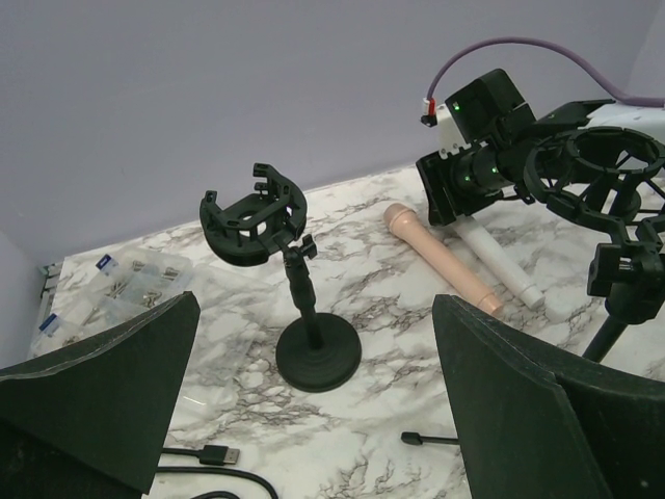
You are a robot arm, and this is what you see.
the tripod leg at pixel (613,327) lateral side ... Right.
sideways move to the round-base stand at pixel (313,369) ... Left 0.8 inches.
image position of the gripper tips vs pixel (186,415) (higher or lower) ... Higher.
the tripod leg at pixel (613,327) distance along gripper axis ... 1.2 inches.
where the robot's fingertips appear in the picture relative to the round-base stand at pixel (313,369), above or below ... Above.
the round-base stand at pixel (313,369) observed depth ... 19.3 inches.
